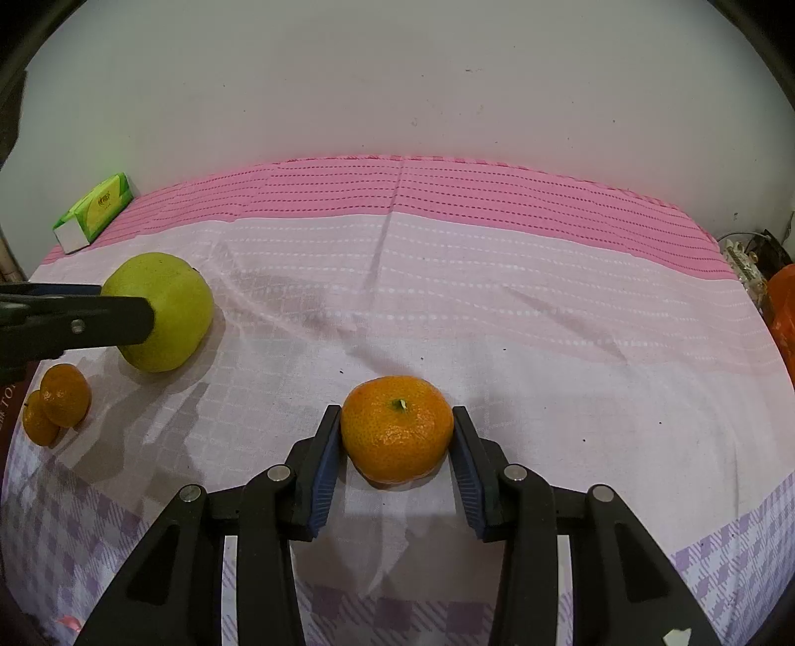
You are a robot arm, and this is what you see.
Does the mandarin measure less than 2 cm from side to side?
No.
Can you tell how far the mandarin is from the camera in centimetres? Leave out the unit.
9.6
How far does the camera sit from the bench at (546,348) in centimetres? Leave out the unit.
15.5
